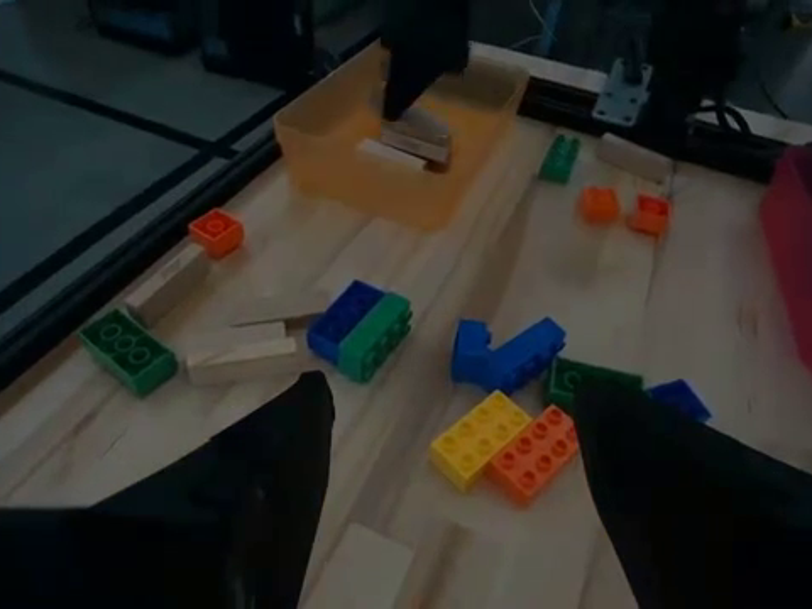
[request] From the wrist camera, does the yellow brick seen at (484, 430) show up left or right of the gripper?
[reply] Right for the yellow brick seen at (484, 430).
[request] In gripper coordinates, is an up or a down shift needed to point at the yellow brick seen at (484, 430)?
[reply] It's down in the gripper's frame.
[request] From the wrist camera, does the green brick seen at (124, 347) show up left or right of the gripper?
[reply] Left for the green brick seen at (124, 347).
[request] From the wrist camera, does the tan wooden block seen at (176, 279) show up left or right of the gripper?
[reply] Left for the tan wooden block seen at (176, 279).
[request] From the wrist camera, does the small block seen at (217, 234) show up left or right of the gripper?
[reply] Left for the small block seen at (217, 234).
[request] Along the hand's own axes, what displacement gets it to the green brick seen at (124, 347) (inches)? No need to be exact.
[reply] Shift 8 in left, 4 in down and 10 in forward.
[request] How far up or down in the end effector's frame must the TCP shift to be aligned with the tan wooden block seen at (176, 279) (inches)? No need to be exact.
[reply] Go 3 in down.
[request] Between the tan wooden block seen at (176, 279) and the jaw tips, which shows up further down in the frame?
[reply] The jaw tips are further down in the frame.
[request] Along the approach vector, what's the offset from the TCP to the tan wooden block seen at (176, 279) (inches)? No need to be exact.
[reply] About 12 in along the axis.
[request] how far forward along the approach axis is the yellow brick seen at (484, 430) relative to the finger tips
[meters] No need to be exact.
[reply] About 0.20 m.
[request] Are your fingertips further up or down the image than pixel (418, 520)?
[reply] The fingertips are further up in the image.
